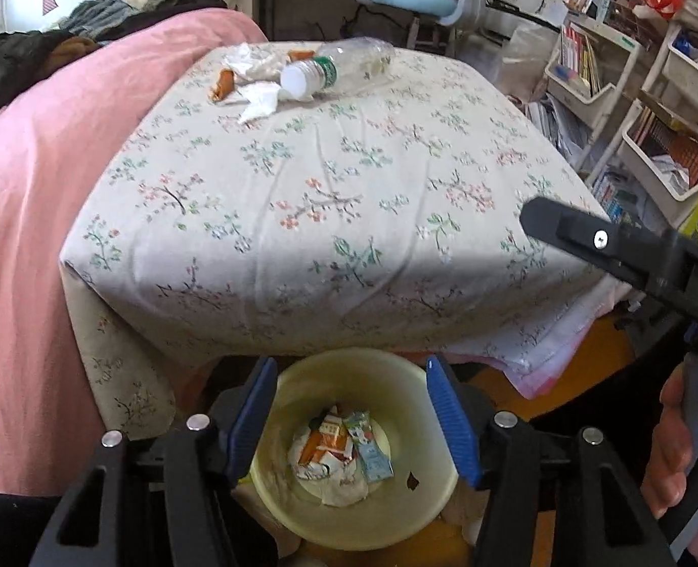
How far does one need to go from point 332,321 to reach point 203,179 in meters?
0.141

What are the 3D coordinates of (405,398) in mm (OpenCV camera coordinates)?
(70, 143, 362)

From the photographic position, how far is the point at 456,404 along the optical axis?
0.083 m

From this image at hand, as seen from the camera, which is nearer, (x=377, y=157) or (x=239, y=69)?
(x=377, y=157)

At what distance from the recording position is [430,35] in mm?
1220

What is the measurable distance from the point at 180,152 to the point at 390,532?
1.294 feet

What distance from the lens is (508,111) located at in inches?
13.67

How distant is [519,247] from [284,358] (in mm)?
258

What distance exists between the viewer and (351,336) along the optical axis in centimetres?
26.6

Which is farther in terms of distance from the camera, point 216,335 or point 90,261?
point 216,335

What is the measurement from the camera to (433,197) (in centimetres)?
21.2

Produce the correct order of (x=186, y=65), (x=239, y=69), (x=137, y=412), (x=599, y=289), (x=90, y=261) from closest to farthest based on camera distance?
(x=90, y=261) → (x=137, y=412) → (x=599, y=289) → (x=239, y=69) → (x=186, y=65)

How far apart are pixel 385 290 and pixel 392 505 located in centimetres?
29.7

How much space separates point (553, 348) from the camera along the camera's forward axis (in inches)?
12.02

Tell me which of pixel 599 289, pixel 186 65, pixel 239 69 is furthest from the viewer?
pixel 186 65

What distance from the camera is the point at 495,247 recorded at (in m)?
0.192

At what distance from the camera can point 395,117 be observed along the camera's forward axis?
0.930ft

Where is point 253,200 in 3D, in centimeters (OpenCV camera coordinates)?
(-6.1, -5.3, 18.9)

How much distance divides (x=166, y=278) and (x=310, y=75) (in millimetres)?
230

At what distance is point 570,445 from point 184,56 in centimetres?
57.6

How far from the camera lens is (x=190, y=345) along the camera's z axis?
244mm

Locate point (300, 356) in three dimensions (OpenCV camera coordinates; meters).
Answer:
(-0.052, 0.077, 0.321)

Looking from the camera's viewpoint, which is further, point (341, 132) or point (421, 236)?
point (341, 132)
